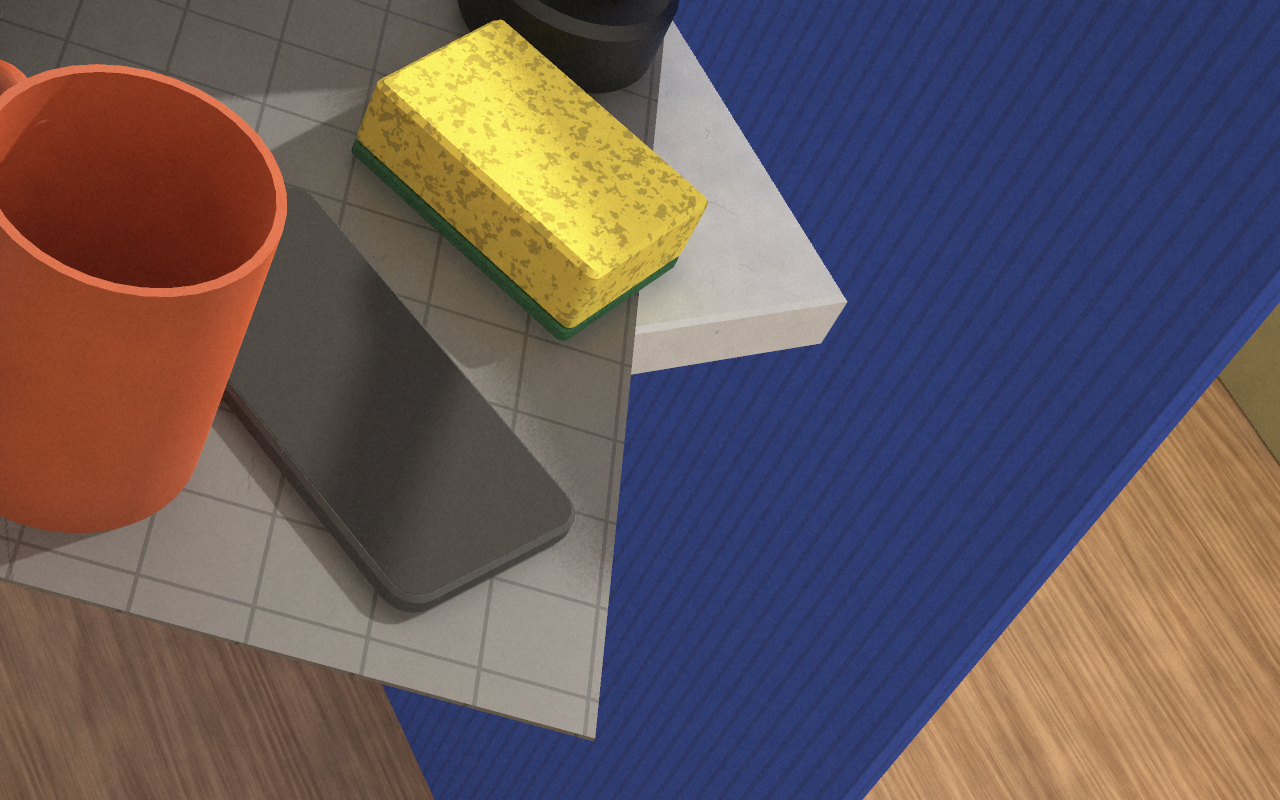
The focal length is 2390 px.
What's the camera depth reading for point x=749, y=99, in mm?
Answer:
1309 millimeters
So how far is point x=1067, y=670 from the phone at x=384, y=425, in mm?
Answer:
1409 millimeters
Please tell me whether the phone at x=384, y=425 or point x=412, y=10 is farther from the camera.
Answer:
Point x=412, y=10
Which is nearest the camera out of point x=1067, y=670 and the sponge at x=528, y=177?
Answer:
The sponge at x=528, y=177
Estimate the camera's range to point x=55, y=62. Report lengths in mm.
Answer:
811 millimeters
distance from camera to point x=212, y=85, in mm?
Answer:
831 millimeters
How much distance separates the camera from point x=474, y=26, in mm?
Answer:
890 millimeters
